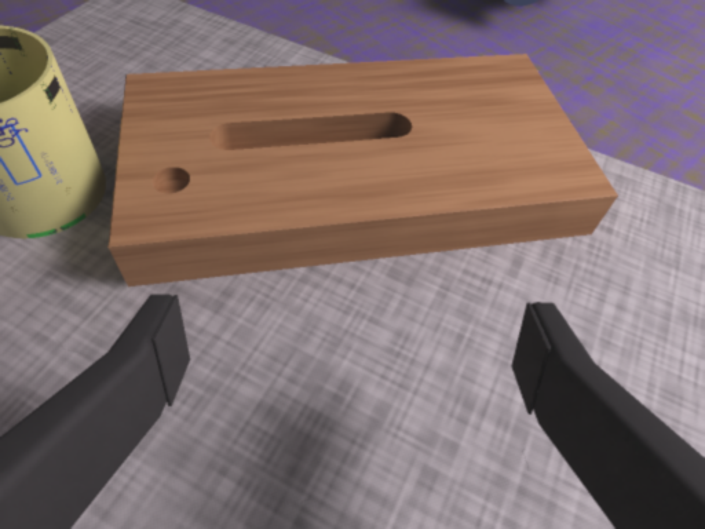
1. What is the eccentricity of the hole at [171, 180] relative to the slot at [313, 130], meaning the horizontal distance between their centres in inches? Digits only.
2.2
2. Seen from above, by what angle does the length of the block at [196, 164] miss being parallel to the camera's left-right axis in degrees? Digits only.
11
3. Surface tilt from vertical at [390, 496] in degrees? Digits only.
90
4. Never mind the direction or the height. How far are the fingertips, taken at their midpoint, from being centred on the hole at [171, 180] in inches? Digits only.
3.5
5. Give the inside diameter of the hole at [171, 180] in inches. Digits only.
0.5
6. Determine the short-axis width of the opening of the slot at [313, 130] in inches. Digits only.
0.6
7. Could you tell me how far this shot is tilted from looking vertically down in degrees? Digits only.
36
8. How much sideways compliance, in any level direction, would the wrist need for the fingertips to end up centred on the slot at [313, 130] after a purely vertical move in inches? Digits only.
3.8
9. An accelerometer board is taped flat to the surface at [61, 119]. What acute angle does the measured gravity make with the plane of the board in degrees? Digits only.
0
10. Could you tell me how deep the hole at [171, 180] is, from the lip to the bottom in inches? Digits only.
0.2
